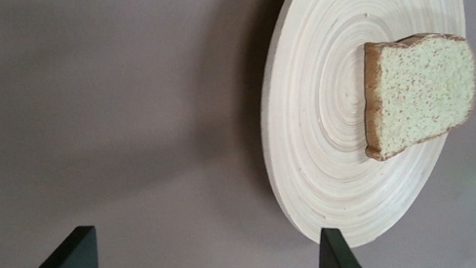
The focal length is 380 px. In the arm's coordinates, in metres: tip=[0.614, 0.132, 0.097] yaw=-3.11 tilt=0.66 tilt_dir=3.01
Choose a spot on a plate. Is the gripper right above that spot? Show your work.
Plate: pixel (327, 113)
Where the gripper would land: (123, 184)
Offset right in the picture: about 0.187 m
Offset up in the picture: about 0.020 m
Picture right, in the arm's axes = (cos(yaw), sin(yaw)) = (cos(-3.11), sin(-3.11)) = (-1.000, -0.032)
Picture up, in the arm's axes = (-sin(yaw), cos(yaw)) = (0.032, -1.000)
Move = offset right * picture right + offset up * picture up = 0.187 * (-1.000, -0.032) + 0.020 * (0.032, -1.000) = (-0.186, -0.026) m
Target = tip + move = (0.614, 0.132) + (-0.186, -0.026) = (0.428, 0.106) m
Length of the move = sqrt((-0.186)^2 + (-0.026)^2) = 0.188 m
Lined up (within 0.02 m)? 0.188 >= 0.02, so no
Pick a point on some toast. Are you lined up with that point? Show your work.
Toast: pixel (419, 106)
Where the gripper would land: (123, 184)
Offset right in the picture: about 0.306 m
Offset up in the picture: about 0.014 m
Picture right, in the arm's axes = (cos(yaw), sin(yaw)) = (cos(-3.11), sin(-3.11)) = (-1.000, -0.032)
Picture up, in the arm's axes = (-sin(yaw), cos(yaw)) = (0.032, -1.000)
Move = offset right * picture right + offset up * picture up = 0.306 * (-1.000, -0.032) + 0.014 * (0.032, -1.000) = (-0.306, -0.024) m
Target = tip + move = (0.614, 0.132) + (-0.306, -0.024) = (0.308, 0.108) m
Length of the move = sqrt((-0.306)^2 + (-0.024)^2) = 0.307 m
Lined up (within 0.02 m)? 0.307 >= 0.02, so no
